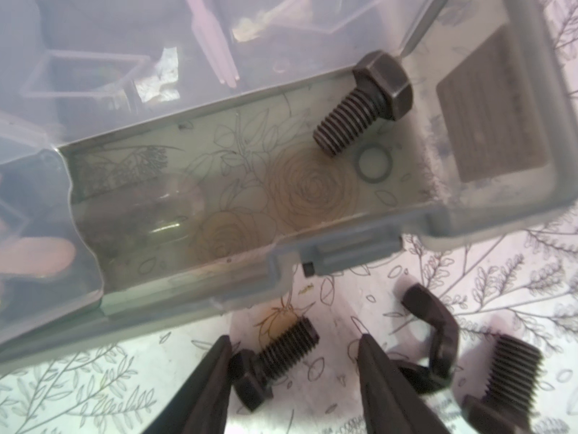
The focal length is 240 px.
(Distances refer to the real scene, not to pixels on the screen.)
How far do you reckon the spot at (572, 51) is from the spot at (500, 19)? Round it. Roughly 8 cm in a straight line.
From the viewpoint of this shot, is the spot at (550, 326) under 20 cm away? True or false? true
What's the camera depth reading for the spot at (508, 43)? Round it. Roughly 6 cm.
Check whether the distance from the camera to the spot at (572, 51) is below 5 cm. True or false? false
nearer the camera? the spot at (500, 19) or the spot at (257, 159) The nearer one is the spot at (500, 19).
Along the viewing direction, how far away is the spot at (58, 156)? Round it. The camera is 10 cm from the spot at (58, 156).
